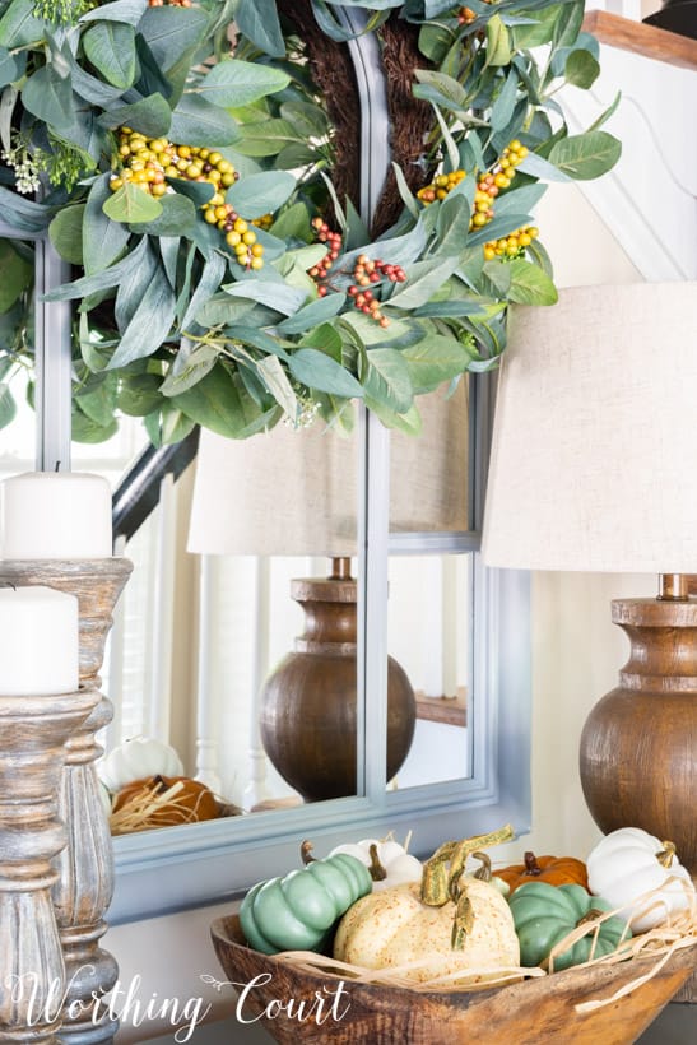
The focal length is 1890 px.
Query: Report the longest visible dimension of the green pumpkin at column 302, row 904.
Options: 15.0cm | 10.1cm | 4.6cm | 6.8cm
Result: 10.1cm
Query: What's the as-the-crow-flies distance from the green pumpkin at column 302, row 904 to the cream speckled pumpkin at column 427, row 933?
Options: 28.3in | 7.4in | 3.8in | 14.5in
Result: 3.8in
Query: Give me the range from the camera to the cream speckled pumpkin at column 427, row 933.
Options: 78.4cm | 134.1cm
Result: 134.1cm
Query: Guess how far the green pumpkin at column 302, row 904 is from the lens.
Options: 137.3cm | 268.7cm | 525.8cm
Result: 137.3cm
